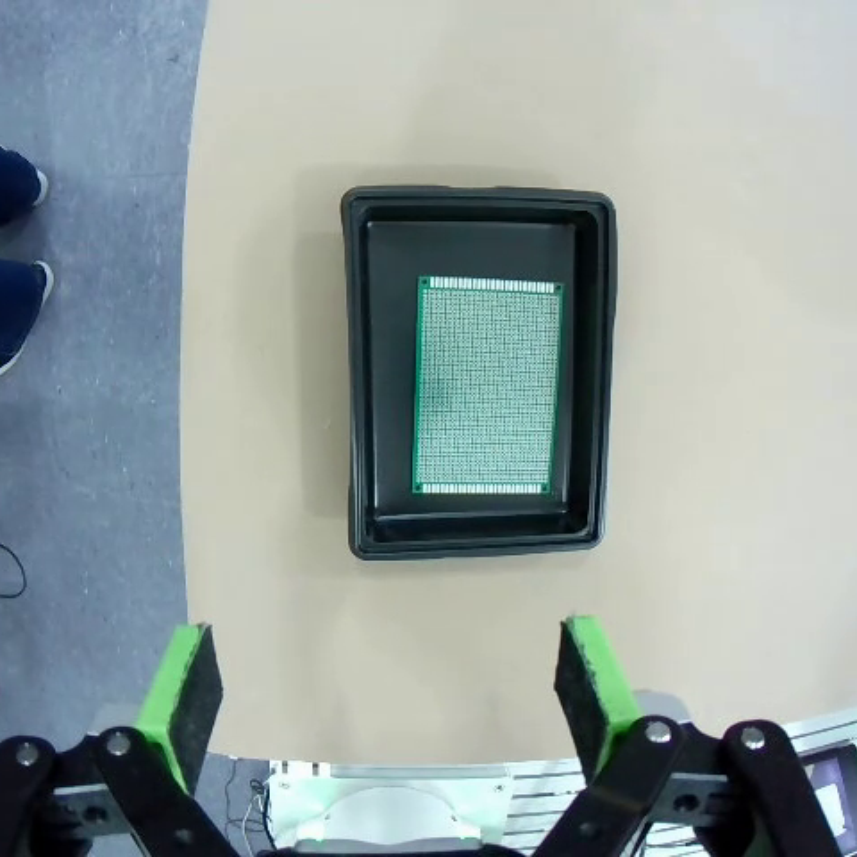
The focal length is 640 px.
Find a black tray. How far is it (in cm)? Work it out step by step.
Location: (406, 232)
Edge pixels: (478, 190), (478, 554)
Apparent size = 554 - 190 = 364 px
Physical size: about 18.9 cm
Depth = focal length * physical size / apparent size = 640 * 18.9 / 364 = 33.2 cm
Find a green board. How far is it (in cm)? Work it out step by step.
Location: (488, 334)
Edge pixels: (484, 493), (490, 279)
Apparent size = sqrt((490 - 484)^2 + (493 - 279)^2) = 214 px
Physical size: about 11.9 cm
Depth = focal length * physical size / apparent size = 640 * 11.9 / 214 = 35.6 cm
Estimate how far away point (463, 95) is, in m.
0.314
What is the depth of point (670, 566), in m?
0.380
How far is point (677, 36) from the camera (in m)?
0.307
